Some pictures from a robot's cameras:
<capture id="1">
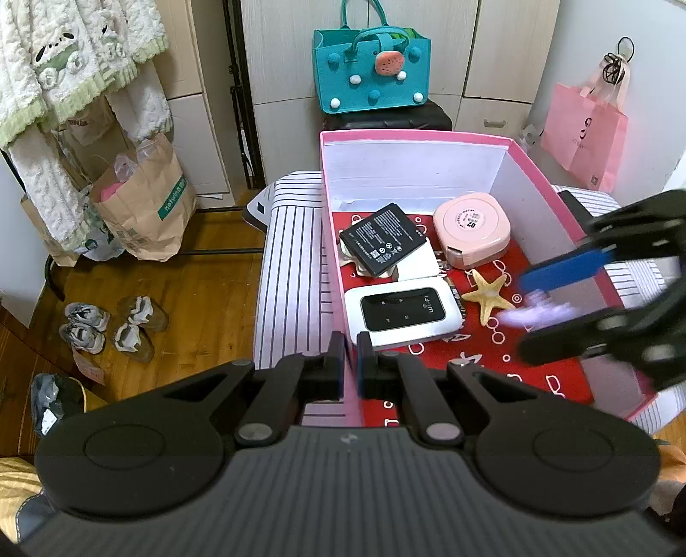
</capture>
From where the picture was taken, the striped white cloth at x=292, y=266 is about 0.31m away.
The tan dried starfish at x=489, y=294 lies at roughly 0.27m from the camera.
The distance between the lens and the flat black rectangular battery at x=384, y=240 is 0.28m.
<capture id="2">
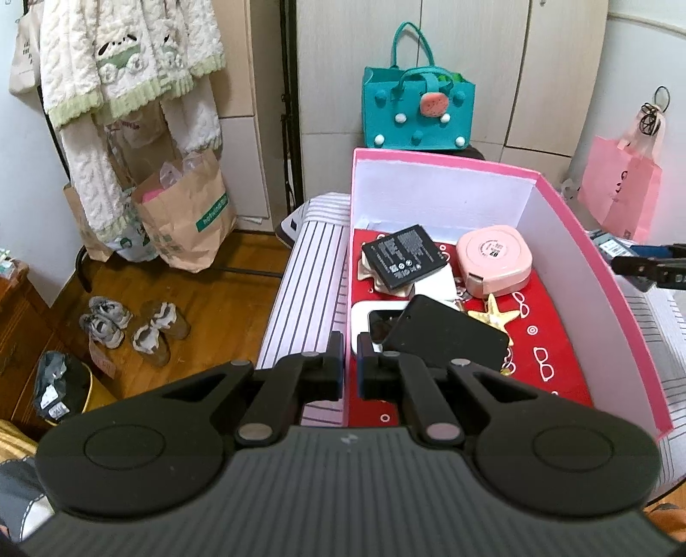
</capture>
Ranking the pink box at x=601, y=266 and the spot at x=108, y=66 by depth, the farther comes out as the spot at x=108, y=66.
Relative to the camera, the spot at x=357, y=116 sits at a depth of 0.91m.
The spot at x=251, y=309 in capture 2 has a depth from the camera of 1.11m.
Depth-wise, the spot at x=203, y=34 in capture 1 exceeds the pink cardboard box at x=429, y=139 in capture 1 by 0.46m.
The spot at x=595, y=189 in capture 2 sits 0.80m from the camera.
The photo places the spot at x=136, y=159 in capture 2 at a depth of 1.04m.
